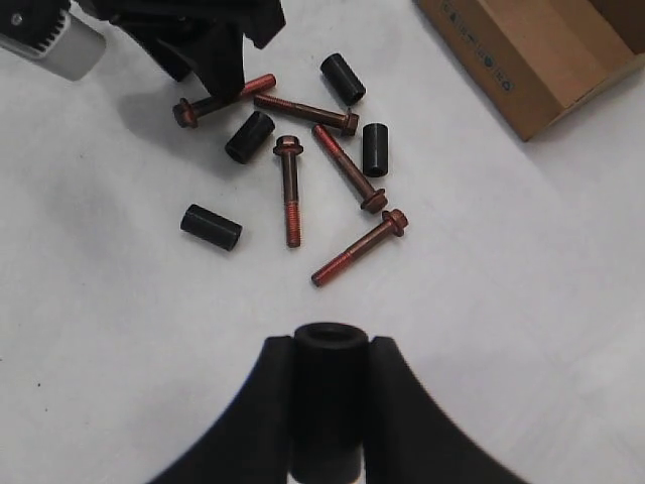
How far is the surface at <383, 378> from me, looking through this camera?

Looks like 92 mm.

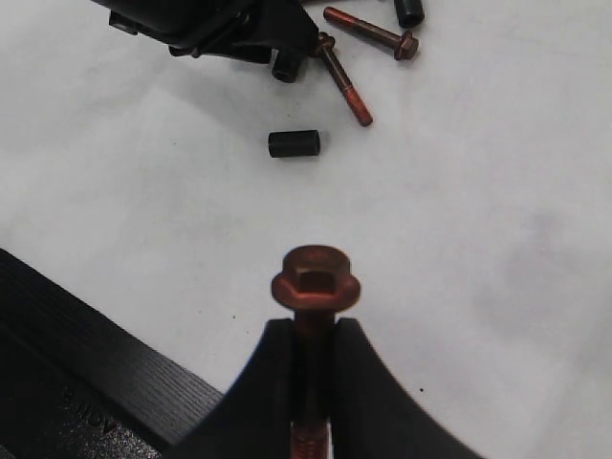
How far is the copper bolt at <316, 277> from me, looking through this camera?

Looks like 95 mm.

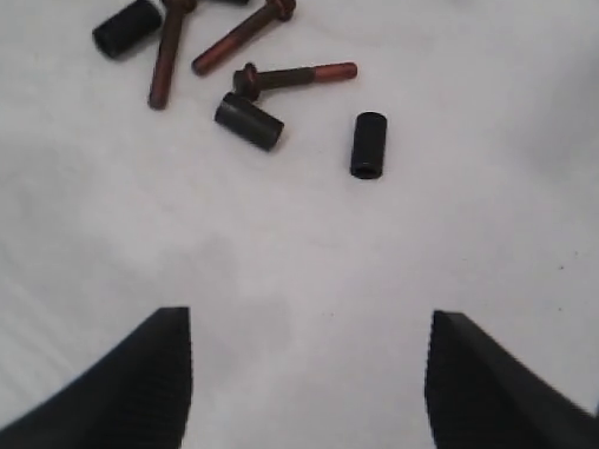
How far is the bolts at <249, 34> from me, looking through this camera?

Looks like 317 mm.

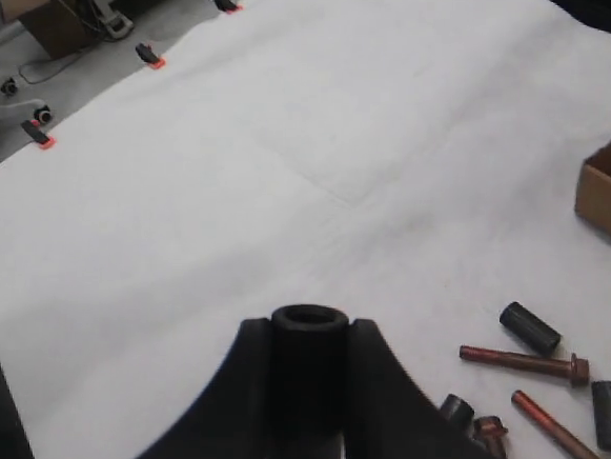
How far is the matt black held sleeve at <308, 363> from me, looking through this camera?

Looks like 105 mm.

